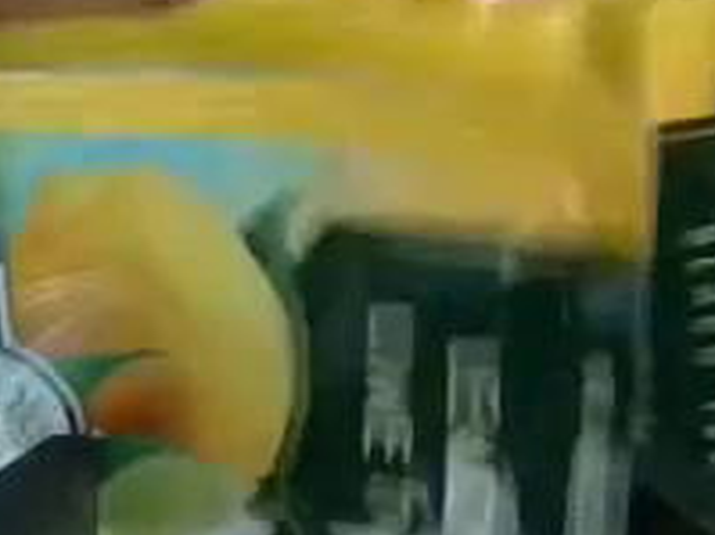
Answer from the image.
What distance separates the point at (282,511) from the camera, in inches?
3.9 in.
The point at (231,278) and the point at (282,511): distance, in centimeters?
2.0 cm.
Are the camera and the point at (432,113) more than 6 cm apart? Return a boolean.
True
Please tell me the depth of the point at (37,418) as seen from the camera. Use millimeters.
109 mm.
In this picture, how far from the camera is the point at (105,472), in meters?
0.104 m.
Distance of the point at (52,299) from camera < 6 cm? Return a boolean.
False
